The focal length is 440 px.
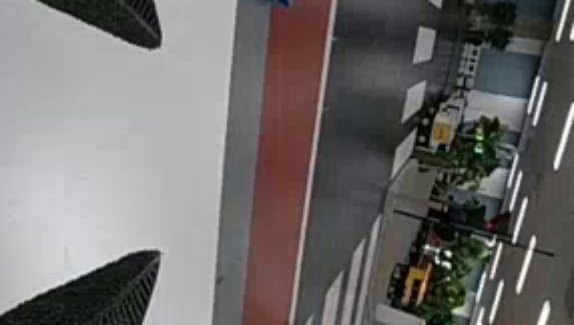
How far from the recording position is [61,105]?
322mm

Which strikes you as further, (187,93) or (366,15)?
(366,15)

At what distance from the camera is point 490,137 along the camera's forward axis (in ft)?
30.300

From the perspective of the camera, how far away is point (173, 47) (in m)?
0.408

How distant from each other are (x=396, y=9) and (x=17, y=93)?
480.5 centimetres

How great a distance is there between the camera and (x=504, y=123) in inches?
480.06

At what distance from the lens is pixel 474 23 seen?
39.507ft

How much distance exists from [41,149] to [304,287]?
12.257 feet

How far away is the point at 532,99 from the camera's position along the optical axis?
11.407m

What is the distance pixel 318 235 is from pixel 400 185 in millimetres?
4076

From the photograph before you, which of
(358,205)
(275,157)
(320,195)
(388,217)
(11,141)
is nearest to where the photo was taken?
(11,141)

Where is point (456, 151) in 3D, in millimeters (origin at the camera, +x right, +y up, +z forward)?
(3527, 229, 8733)

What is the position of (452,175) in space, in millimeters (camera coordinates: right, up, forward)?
(3431, -271, 8722)

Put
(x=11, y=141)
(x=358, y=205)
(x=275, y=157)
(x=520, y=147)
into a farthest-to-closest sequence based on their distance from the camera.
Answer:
(x=520, y=147) > (x=358, y=205) > (x=275, y=157) > (x=11, y=141)

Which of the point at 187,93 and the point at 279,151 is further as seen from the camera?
the point at 279,151

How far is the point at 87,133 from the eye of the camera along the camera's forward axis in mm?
348

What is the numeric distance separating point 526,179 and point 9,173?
38.204 feet

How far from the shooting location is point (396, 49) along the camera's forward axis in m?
5.066

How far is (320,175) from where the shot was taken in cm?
351.8

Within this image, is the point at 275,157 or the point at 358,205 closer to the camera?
the point at 275,157

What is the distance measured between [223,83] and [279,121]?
81.90 inches

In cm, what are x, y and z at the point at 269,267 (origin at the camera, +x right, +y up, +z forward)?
(-10.7, -71.2, 299.5)

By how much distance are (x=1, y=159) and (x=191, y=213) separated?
231mm
